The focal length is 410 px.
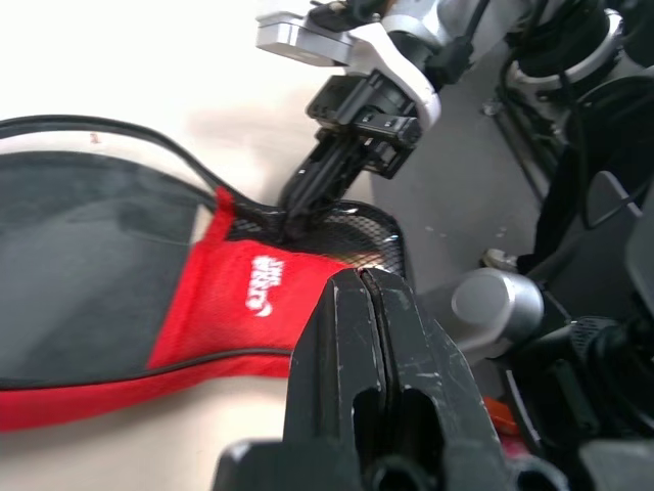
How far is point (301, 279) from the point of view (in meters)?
0.225

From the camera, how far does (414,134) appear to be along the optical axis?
0.223 meters

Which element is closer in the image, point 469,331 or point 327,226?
point 327,226

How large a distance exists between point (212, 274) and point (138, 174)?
0.306 ft

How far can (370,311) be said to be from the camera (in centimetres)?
7.4

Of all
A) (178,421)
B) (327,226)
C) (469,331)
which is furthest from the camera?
(469,331)

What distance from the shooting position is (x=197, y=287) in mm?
220

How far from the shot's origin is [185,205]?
25.9 cm

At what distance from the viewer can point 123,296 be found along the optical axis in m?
0.216

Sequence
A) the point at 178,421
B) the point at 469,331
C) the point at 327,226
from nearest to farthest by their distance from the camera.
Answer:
the point at 178,421 < the point at 327,226 < the point at 469,331

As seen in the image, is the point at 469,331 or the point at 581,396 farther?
the point at 469,331

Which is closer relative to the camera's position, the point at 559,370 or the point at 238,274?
the point at 238,274

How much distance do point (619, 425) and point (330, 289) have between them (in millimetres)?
275

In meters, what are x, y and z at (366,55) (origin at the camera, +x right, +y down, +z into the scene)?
(0.022, -0.108, 0.227)

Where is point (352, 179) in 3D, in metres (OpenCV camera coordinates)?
(0.015, -0.042, 0.254)

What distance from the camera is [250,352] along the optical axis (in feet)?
0.654

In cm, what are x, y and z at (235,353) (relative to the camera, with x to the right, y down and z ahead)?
(-4.5, 5.2, 19.8)

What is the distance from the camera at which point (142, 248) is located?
23.6 centimetres

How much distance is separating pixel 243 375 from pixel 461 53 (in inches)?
9.29

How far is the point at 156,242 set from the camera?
0.790ft

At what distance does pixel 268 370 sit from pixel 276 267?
5.6 centimetres

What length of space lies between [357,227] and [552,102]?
183 millimetres

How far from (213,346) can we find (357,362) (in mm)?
155
